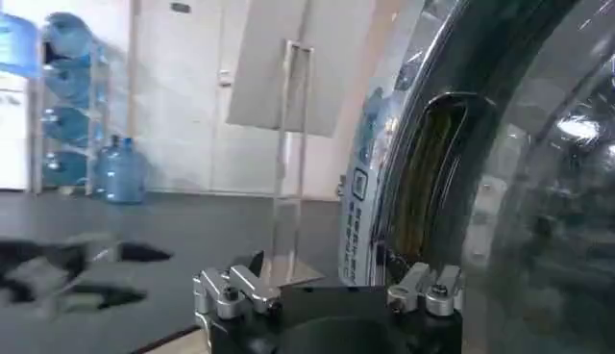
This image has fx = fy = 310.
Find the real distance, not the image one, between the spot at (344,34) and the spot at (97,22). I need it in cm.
218 centimetres
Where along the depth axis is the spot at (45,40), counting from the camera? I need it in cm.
210 centimetres
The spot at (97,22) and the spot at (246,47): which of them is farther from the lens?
the spot at (97,22)
